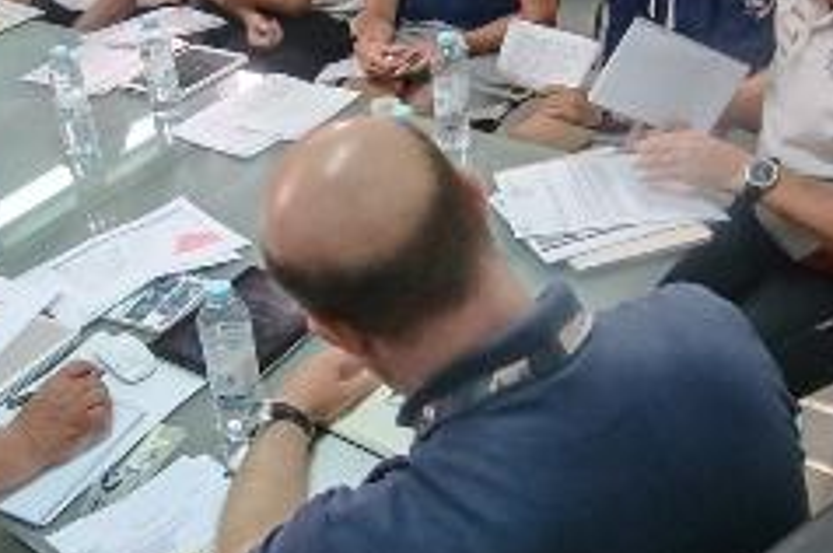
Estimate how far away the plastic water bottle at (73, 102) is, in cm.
226.2
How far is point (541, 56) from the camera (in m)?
2.285
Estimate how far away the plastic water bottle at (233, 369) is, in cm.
140.5
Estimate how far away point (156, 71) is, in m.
2.351
